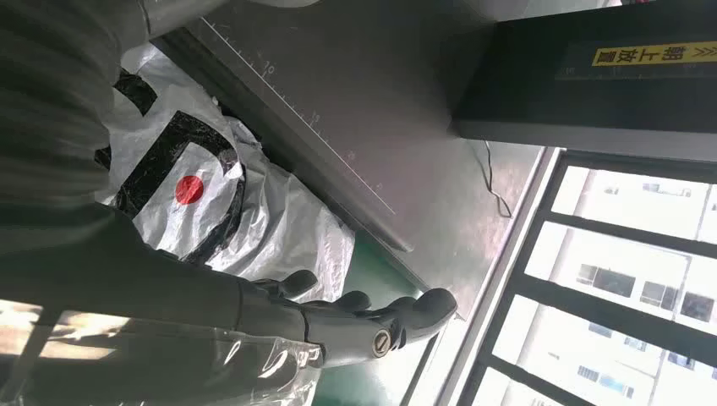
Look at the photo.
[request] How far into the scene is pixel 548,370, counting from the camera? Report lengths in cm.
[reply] about 157.3 centimetres
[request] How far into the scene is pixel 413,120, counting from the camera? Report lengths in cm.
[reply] about 28.3 centimetres
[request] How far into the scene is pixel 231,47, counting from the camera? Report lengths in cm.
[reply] about 17.0 centimetres
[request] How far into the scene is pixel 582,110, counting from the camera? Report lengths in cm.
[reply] about 26.0 centimetres
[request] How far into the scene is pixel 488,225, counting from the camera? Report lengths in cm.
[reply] about 47.7 centimetres
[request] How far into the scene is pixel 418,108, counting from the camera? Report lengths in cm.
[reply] about 28.4 centimetres
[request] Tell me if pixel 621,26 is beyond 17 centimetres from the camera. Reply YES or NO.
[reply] YES
